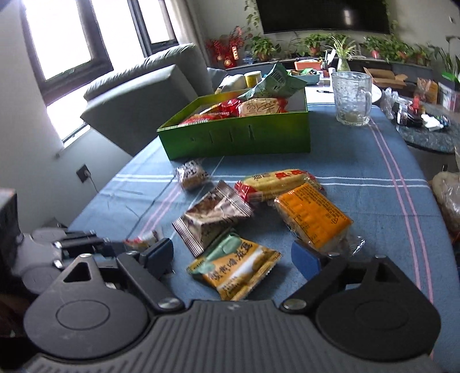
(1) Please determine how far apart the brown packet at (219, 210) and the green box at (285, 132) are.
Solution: I get 16.2 centimeters.
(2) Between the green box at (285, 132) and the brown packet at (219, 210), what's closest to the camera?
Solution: The brown packet is closer to the camera.
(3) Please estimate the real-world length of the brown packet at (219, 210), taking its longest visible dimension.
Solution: I make the brown packet at (219, 210) about 8.2 centimeters.
